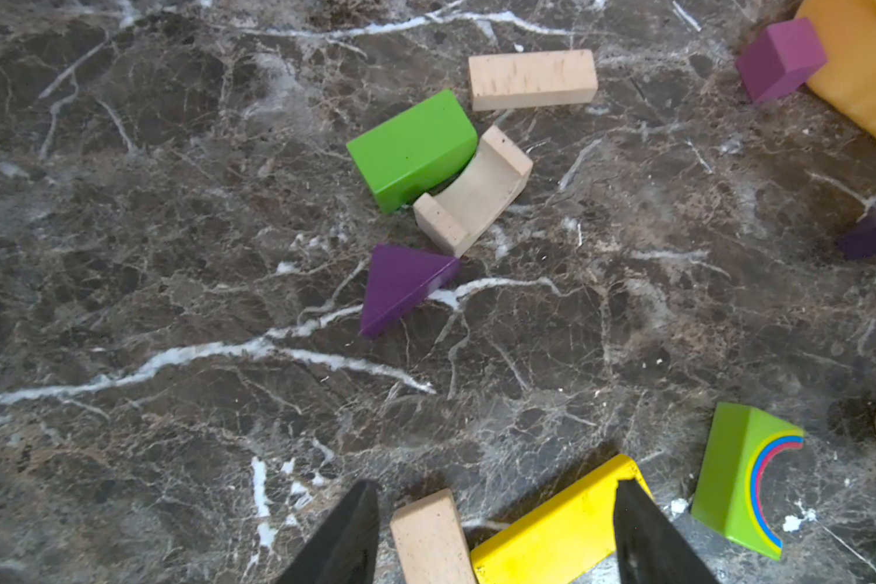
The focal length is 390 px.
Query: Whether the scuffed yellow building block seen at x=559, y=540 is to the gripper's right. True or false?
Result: true
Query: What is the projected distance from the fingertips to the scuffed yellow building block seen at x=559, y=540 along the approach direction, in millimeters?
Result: 50 mm
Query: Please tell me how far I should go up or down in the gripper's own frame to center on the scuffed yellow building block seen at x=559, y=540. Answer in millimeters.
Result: down: 97 mm
